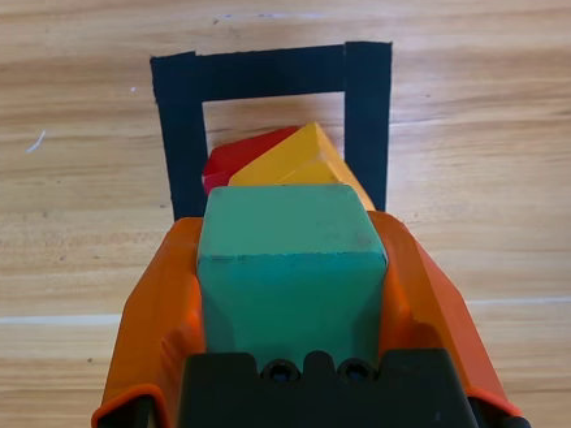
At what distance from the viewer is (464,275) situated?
0.26 meters

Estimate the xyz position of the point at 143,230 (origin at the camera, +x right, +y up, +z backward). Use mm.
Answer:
(-70, -8, -248)

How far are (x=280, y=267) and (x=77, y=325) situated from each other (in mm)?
200

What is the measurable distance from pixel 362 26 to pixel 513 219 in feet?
0.38

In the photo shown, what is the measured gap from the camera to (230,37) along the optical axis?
21.2 centimetres

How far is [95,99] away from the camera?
221 millimetres

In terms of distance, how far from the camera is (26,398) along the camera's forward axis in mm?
290

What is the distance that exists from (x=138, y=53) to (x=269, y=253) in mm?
142

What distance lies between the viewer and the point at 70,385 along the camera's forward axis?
0.29 m

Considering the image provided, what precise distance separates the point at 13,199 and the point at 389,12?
0.19 meters

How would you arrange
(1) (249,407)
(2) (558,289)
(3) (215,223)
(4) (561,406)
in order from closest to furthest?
(1) (249,407)
(3) (215,223)
(2) (558,289)
(4) (561,406)

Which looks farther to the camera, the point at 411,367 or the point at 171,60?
the point at 171,60

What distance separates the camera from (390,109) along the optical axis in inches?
8.94

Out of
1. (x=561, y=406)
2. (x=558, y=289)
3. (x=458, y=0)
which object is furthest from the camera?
(x=561, y=406)

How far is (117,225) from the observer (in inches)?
9.71

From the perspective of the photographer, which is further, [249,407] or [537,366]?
[537,366]

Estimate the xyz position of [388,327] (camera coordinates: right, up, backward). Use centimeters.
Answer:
(2.2, -2.5, -11.3)

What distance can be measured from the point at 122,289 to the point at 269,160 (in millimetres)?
133

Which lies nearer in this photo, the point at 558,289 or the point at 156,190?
the point at 156,190

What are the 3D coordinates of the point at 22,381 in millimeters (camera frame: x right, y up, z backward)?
(-151, -97, -285)

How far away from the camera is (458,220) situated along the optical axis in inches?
9.82

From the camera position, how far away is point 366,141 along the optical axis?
233mm
